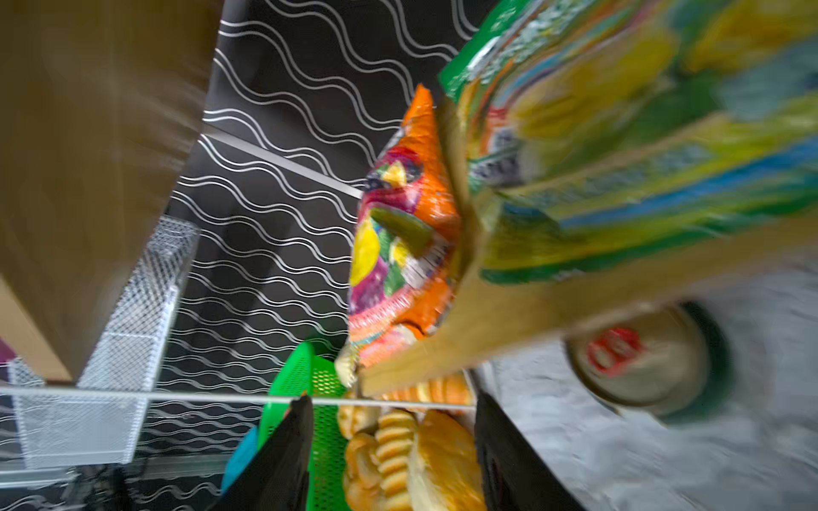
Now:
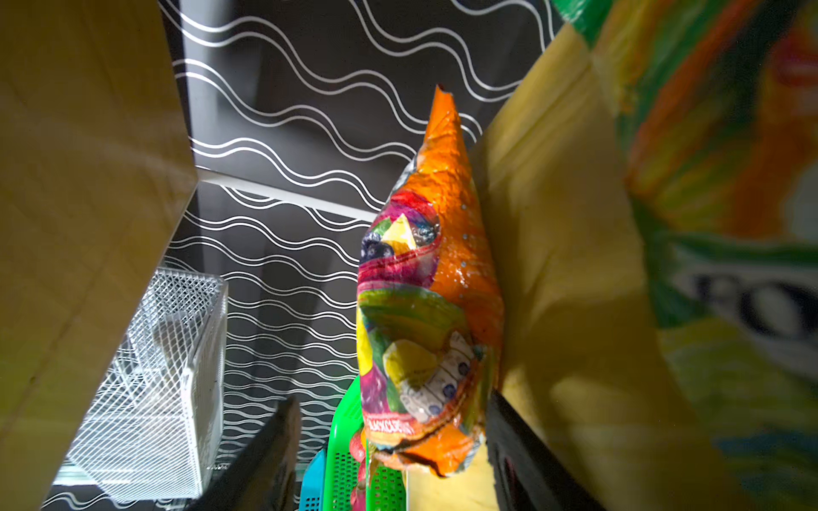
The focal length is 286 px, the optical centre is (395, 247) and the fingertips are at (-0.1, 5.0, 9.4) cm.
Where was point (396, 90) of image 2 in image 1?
[360, 96]
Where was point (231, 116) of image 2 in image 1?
[229, 90]
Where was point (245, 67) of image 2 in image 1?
[249, 56]
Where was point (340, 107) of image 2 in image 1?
[316, 100]
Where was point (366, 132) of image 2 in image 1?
[334, 122]
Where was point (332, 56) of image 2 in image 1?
[316, 62]
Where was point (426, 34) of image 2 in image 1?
[384, 62]
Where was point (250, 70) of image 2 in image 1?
[253, 59]
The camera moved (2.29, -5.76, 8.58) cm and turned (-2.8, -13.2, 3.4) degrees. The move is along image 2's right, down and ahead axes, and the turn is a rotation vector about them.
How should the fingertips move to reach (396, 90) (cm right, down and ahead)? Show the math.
Match in image 1: (360, 96)
Lens distortion: small, but non-square pixels can throw off triangulation
Estimated depth: about 22.5 cm
Right of the camera: about 0.1 cm
Down from the camera: about -11.6 cm
Offset = (right, down, depth) - fingertips = (0.1, -11.6, 22.5) - (-0.1, 5.0, 9.4) = (0.2, -16.6, 13.1) cm
Between the fingers? no
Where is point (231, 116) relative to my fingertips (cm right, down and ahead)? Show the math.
Match in image 1: (229, 90)
Lens distortion: small
Corrected for the turn = (229, 90) rotated by (2.8, 13.2, -3.4) degrees = (297, 96)
Shift in x = 297 - 231 = 66 px
Pixels from centre = 297 - 395 = -98 px
Depth = (focal length * move right - pixels from centre * move ahead) / shift = (286 * 2.29 - (-98) * 8.58) / 66 = (654.94 - (-840.84)) / 66 = 1495.78 / 66 = 22.7 cm
Right of the camera: about -13.0 cm
Down from the camera: about -9.8 cm
Offset = (right, down, depth) - fingertips = (-13.0, -9.8, 22.7) - (-0.1, 5.0, 9.4) = (-12.9, -14.8, 13.3) cm
Between the fingers? no
